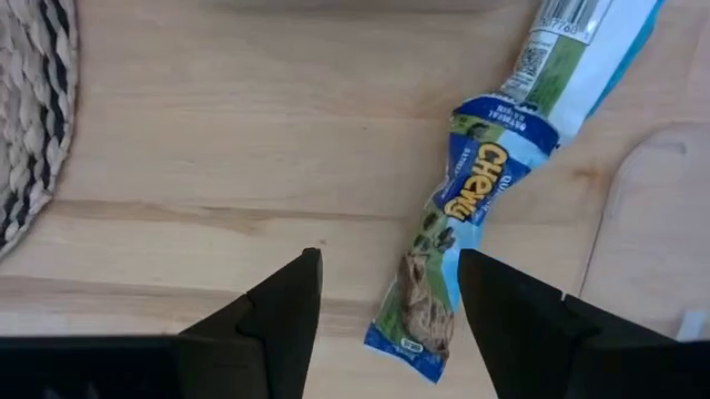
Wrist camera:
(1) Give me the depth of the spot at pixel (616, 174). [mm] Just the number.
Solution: 168
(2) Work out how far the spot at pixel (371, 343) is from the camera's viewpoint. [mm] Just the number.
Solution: 189
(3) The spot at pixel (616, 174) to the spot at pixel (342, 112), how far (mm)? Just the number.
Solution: 133
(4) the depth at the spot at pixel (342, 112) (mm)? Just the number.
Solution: 165
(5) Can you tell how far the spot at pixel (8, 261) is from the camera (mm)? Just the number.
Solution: 196
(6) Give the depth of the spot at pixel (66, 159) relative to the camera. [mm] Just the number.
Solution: 177
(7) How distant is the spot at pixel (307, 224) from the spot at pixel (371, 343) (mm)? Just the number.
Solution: 71
